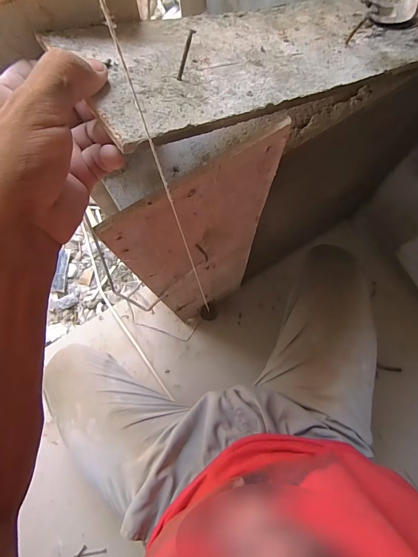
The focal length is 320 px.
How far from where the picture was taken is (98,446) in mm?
524

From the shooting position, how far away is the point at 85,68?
0.179 meters

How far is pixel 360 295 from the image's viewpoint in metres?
0.570

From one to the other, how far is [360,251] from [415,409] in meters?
0.424

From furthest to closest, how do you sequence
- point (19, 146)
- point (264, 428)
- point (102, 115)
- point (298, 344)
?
point (298, 344)
point (264, 428)
point (102, 115)
point (19, 146)

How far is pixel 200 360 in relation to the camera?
32.20 inches

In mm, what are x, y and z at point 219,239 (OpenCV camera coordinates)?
(14, -50, 401)

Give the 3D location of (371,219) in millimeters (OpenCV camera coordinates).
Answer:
(423, -153, 831)

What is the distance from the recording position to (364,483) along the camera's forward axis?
0.980 ft

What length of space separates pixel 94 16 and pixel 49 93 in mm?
109

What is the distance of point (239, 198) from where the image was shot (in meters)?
0.315

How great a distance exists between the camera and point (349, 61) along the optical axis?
287mm

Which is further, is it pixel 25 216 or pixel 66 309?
pixel 66 309

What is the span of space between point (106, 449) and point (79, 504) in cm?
38.5

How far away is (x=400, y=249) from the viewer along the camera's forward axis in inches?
31.42

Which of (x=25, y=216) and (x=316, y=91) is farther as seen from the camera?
(x=316, y=91)

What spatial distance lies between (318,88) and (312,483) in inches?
13.96

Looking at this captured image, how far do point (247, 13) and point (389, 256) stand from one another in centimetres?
72.5

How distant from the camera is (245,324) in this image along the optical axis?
2.759 ft

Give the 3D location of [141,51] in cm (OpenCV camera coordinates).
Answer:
(-4.8, -16.2, 22.7)

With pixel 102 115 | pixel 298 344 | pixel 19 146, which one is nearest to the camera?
pixel 19 146

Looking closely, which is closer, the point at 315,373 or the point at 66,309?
the point at 315,373

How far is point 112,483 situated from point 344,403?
0.388 metres
